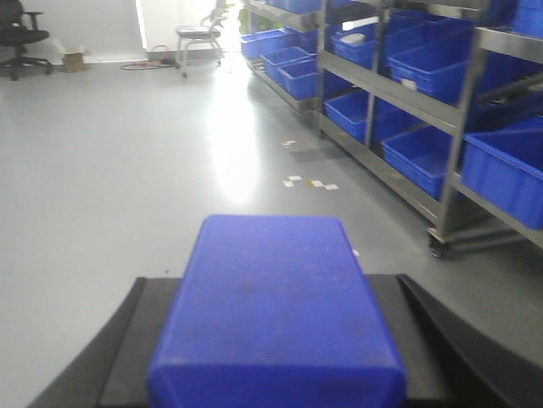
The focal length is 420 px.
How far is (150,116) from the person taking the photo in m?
3.331

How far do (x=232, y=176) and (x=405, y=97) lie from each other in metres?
1.074

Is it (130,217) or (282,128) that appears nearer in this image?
(130,217)

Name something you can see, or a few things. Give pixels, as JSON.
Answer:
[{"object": "office chair", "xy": [21, 34]}]

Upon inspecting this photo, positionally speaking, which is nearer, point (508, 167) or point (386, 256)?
point (508, 167)

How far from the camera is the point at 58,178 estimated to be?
93.50 inches

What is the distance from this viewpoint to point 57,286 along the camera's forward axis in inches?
63.42

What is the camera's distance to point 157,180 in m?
2.353

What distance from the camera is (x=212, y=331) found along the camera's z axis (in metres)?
0.079

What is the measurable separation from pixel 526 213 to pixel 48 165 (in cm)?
243.6

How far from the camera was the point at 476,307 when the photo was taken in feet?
4.867

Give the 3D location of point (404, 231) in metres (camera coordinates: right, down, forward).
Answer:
(0.593, 0.185, 1.873)

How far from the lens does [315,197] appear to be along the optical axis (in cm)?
216.7

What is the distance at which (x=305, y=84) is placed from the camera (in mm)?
2982

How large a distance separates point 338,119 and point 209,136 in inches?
36.81

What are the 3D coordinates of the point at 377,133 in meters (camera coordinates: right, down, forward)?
(0.563, -0.296, 2.216)

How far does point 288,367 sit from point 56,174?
8.644 feet
